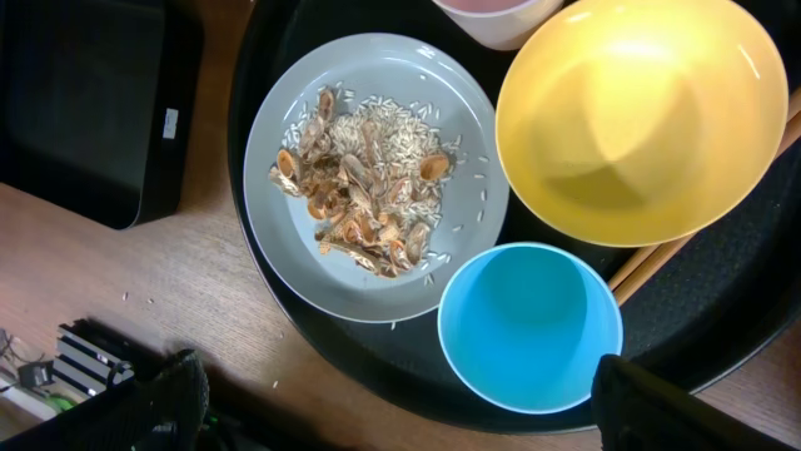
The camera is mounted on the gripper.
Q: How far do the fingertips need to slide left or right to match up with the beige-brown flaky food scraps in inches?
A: left 1.1 in
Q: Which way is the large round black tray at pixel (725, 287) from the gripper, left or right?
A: right
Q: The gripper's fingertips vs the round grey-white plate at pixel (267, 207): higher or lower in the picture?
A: lower
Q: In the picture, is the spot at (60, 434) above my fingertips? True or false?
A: false
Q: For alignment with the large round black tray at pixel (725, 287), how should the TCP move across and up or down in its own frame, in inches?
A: right 7.1 in, down 2.1 in
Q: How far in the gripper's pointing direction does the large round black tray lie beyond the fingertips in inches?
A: approximately 4.6 in
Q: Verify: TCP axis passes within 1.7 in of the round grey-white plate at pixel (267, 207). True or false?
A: false
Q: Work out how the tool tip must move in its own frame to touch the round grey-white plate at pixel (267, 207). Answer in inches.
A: left 3.8 in, down 1.7 in, forward 8.1 in
